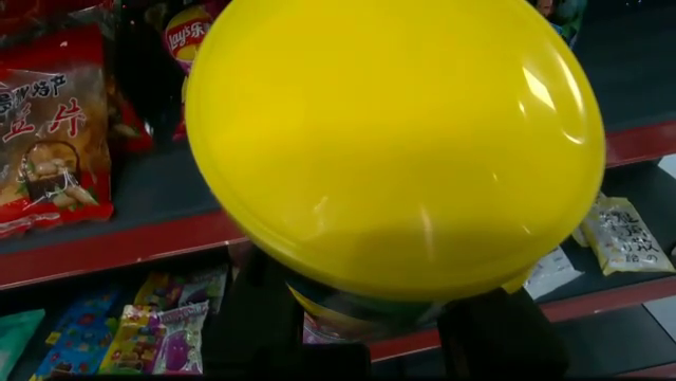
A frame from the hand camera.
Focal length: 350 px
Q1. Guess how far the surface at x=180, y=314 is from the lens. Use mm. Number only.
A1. 723

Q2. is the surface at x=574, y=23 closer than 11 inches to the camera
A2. no

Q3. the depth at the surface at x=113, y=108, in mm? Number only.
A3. 490

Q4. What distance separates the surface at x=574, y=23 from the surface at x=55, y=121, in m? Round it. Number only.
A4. 0.68

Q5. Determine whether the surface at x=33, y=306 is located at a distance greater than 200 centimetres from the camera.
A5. no

